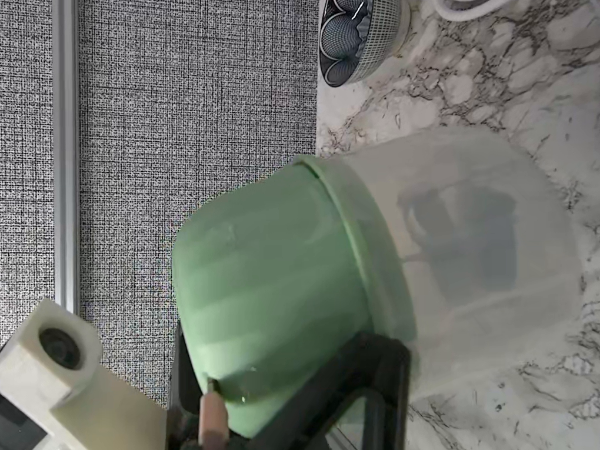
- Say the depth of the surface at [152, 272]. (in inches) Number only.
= 24.5
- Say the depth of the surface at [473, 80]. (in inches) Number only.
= 14.4
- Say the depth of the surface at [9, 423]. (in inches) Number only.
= 4.5
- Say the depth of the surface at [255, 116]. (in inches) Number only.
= 27.1
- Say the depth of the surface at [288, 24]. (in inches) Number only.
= 28.0
